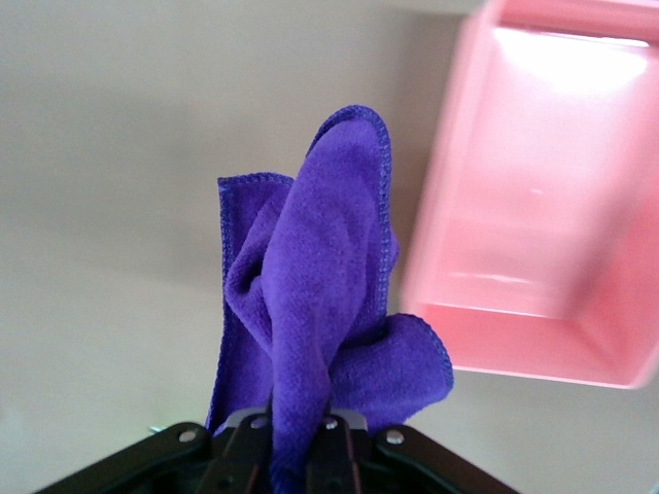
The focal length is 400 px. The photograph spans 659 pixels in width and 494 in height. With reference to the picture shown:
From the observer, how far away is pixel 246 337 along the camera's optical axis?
0.550 ft

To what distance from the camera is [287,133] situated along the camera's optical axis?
1.304 ft

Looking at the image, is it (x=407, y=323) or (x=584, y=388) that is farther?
(x=584, y=388)

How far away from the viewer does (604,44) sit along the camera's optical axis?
0.351m

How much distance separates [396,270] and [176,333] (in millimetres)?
294

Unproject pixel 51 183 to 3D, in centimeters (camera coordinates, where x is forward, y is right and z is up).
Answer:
(43.1, -30.6, 7.1)

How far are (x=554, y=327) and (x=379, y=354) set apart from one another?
0.383 metres

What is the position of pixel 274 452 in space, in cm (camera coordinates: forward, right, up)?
(10.7, -1.6, -5.5)

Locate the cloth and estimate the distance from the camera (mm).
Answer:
(318, 300), 132 mm

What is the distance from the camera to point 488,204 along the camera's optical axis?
0.417 m

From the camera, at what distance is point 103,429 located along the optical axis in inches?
23.63

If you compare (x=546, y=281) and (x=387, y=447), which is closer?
(x=387, y=447)

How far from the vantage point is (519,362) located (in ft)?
1.308

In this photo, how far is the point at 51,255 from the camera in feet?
1.545

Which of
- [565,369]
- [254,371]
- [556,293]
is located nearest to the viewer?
[254,371]

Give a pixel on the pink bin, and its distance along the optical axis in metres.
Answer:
(535, 237), 0.432 metres

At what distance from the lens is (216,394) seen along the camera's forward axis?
17.2 cm

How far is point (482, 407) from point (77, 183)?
1.889 ft

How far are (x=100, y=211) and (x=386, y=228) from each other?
0.396 metres
